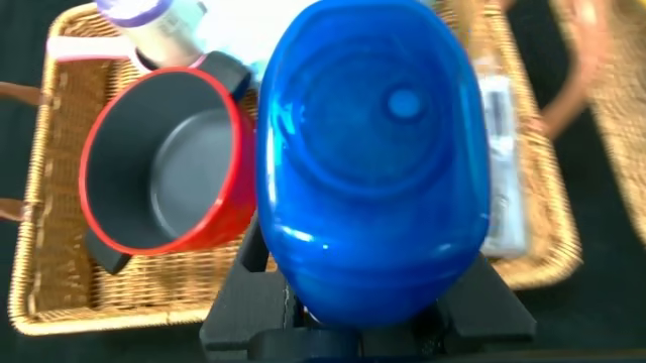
What is the distance between the blue cap near [373, 161] and the spot at pixel [640, 207], measured point to point? Roughly is fine. 0.32 meters
Guess how far the red pot near [162, 166] is from the lens. Roughly is fine. 0.33 meters
Would you say the spot at pixel [74, 200] or the spot at pixel [640, 207] is farther from the camera? the spot at pixel [74, 200]
Looking at this photo, what's the depth of the blue cap near [373, 161]? Roughly is fine. 0.06 meters
Is the spot at pixel [65, 251] set back farther from the camera than the spot at pixel [589, 341]? yes
What's the range from the camera to the spot at pixel [59, 210]? Roughly is fine. 0.30 meters
What's the depth to the spot at pixel [144, 198]? Roughly is fine. 0.32 meters
The spot at pixel [589, 161] closer than 0.2 meters to the lens? no
